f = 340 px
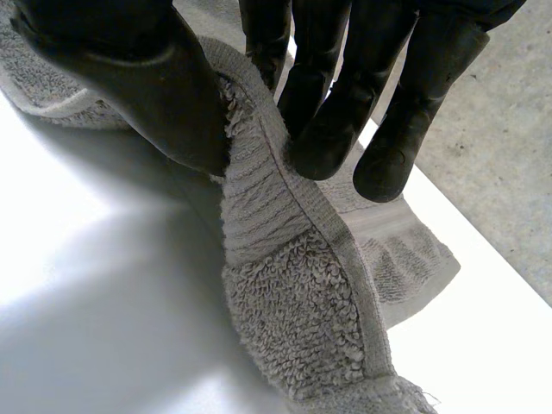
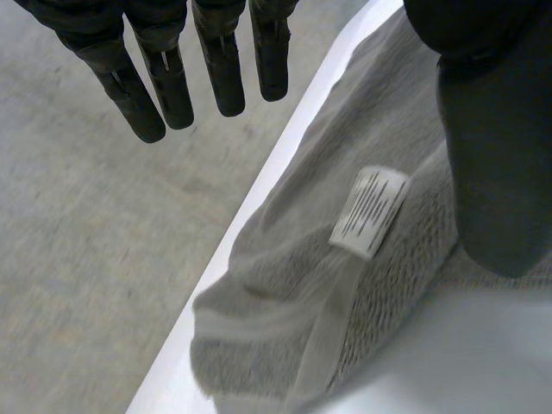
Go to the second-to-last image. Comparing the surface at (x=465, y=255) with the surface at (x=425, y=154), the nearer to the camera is the surface at (x=465, y=255).
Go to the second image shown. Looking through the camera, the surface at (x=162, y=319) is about 0.622 m away.
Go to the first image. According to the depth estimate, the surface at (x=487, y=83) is 0.552 m from the camera.
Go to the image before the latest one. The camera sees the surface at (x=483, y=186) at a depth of 0.580 m.
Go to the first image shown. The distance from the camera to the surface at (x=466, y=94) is 0.571 m.
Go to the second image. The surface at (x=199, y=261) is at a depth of 0.670 m.
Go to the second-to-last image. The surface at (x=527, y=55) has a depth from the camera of 0.517 m.
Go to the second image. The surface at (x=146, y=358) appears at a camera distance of 0.600 m.
